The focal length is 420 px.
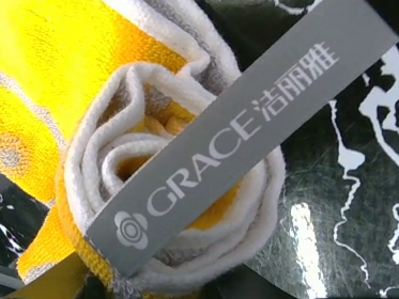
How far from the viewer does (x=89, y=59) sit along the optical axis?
13.0 cm

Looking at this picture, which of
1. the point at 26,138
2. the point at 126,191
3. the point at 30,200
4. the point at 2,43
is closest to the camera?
the point at 126,191

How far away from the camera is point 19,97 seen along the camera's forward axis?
0.15m

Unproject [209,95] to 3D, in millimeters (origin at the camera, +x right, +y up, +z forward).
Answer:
(2, 14, 112)

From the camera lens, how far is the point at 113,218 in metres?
0.09

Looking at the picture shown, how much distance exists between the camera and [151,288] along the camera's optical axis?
0.314 feet

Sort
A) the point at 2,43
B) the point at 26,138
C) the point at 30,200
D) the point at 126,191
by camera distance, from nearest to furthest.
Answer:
the point at 126,191 → the point at 2,43 → the point at 26,138 → the point at 30,200

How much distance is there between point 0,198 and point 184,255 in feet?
0.56

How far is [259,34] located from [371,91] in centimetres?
3.2

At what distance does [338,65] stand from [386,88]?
0.055 ft

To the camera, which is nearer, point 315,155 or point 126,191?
point 126,191

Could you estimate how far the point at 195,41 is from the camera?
0.376 feet

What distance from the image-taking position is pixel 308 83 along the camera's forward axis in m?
0.10

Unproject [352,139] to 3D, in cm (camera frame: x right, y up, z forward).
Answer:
(4.1, 0.3, 11.9)

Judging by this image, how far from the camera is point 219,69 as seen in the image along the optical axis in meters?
0.12

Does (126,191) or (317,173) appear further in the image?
(317,173)

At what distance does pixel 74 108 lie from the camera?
0.14m

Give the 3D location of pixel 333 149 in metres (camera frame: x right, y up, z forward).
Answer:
(0.038, 0.000, 0.123)

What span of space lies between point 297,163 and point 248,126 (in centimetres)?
4.1

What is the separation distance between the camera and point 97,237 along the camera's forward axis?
0.09 metres

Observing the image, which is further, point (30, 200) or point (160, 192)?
point (30, 200)

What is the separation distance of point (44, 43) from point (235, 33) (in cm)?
6.2

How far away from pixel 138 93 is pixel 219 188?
34mm
